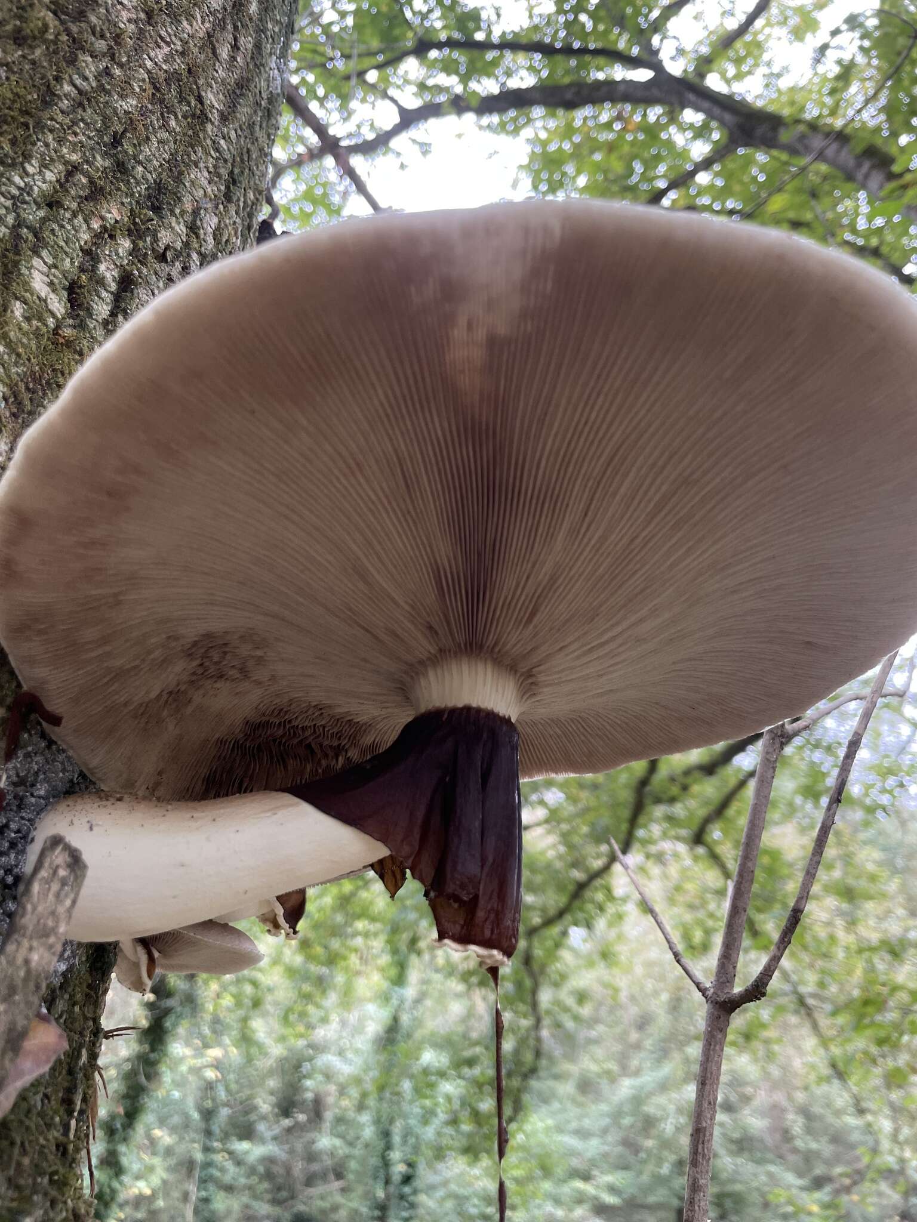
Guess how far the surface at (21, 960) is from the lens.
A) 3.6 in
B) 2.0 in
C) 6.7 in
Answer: C) 6.7 in
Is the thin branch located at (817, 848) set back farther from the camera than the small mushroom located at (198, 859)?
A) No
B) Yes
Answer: B) Yes
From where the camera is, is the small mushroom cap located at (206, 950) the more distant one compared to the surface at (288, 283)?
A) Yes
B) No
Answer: A) Yes
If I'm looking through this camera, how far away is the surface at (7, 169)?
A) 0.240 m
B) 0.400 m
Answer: A) 0.240 m
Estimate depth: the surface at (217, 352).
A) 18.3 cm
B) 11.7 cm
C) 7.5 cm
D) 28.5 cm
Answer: A) 18.3 cm
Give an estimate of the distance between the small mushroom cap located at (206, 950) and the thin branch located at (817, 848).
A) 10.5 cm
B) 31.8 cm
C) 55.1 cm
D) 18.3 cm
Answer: D) 18.3 cm
